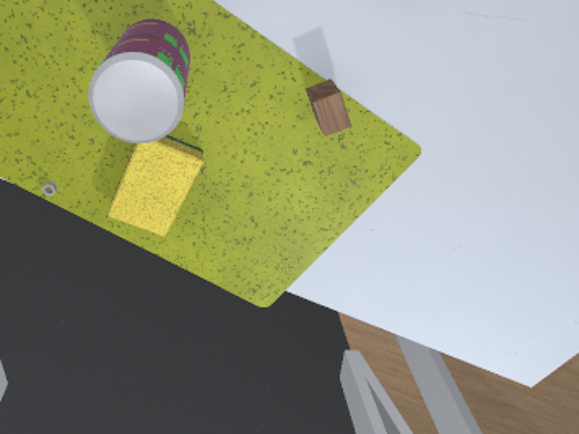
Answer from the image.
### please estimate depth for the can located at (142,83)
Roughly is fine.
28 centimetres

### please estimate depth for the block located at (329,108)
Roughly is fine.
41 centimetres

### please estimate depth for the sponge located at (155,184)
Roughly is fine.
43 centimetres

### please estimate depth for the point at (555,31)
Roughly is fine.
44 centimetres

### please estimate depth for the point at (243,15)
Roughly is fine.
38 centimetres

